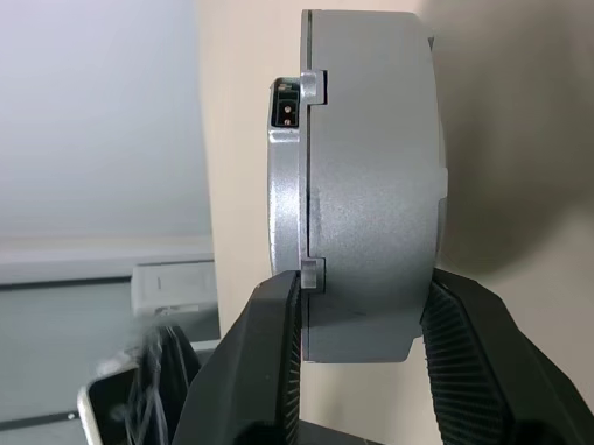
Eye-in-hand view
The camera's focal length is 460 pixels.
Question: What's the depth of the point at column 326, row 54 in this frame, in millimeters? Use a full sentence.
Answer: The camera sees the point at column 326, row 54 at a depth of 98 mm.

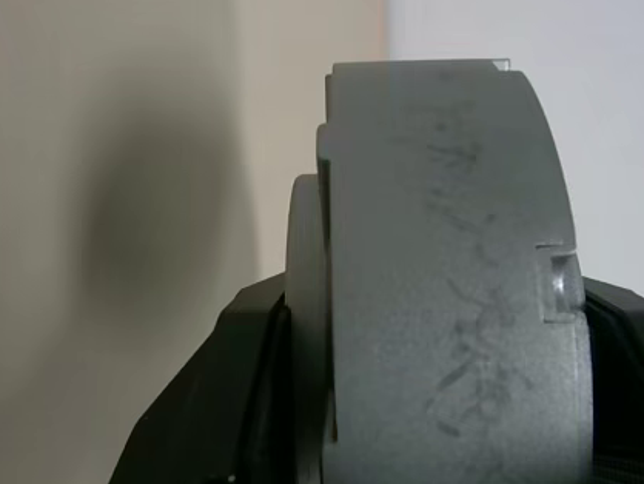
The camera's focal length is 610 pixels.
Question: What's the depth of the point at column 432, row 440 in this frame, in millimeters? Use a full sentence.
Answer: The camera sees the point at column 432, row 440 at a depth of 66 mm.

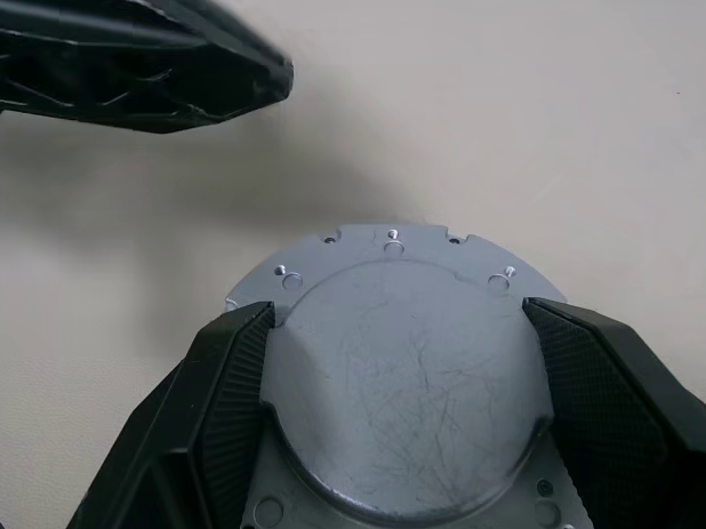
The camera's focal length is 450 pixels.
Question: What's the depth of the point at column 87, row 40 in this frame, in millimeters? Use a full sentence.
Answer: The camera sees the point at column 87, row 40 at a depth of 77 mm.

